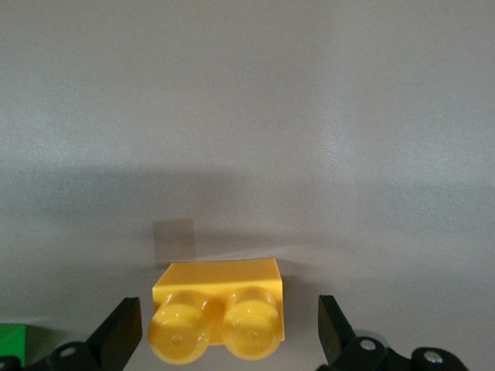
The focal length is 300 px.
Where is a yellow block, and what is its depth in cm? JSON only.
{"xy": [227, 301], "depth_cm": 14.2}
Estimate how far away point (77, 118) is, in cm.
17.4
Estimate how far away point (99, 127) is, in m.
0.174
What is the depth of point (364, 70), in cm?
17.7
